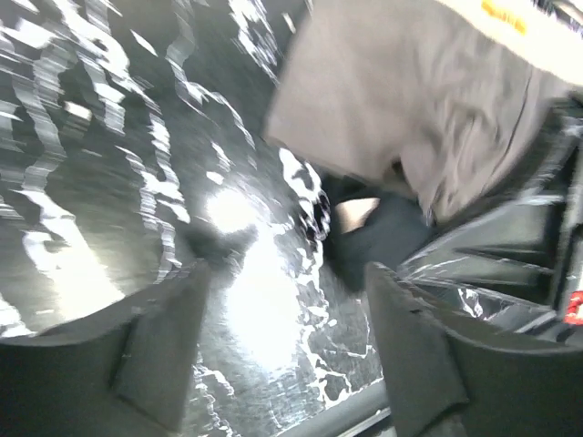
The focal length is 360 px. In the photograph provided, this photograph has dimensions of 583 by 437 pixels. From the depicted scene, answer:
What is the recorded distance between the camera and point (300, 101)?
0.256 meters

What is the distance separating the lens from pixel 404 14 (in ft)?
0.931

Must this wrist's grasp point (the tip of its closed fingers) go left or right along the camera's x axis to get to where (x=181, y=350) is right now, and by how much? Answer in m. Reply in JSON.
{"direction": "left", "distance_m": 0.032}

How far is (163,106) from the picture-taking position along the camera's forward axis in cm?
23.0

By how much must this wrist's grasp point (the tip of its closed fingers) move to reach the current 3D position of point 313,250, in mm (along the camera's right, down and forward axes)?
(18, 3, 120)

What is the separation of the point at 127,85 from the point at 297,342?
0.213 meters

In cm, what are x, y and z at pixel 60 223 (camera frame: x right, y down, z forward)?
(-14.0, 0.1, 21.3)

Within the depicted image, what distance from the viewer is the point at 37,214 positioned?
208 millimetres

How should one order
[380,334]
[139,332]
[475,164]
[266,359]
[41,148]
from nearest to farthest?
[139,332], [380,334], [41,148], [266,359], [475,164]

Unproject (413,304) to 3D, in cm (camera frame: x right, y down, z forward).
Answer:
(3.3, 2.3, 9.7)

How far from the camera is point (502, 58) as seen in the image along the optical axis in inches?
12.62

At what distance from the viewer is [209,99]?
239 mm

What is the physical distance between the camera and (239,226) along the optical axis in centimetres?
24.9

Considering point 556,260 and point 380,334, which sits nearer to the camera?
point 380,334

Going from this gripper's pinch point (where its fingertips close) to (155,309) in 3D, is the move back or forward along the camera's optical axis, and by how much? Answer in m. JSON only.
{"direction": "back", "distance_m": 0.060}

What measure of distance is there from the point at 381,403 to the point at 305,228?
0.166m

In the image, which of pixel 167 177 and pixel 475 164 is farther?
pixel 475 164

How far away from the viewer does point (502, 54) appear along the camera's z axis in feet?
1.052

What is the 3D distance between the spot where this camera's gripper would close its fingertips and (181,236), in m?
0.114

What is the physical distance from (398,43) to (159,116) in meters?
0.194

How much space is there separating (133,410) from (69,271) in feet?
0.569

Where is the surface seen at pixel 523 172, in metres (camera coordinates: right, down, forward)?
(0.117, -0.025, 0.178)

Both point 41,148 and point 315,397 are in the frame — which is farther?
point 315,397

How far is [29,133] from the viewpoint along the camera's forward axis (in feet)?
0.675

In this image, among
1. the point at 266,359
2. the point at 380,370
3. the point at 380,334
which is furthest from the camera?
the point at 380,370

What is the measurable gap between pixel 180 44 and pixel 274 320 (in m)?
0.201

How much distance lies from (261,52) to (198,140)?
0.257 feet
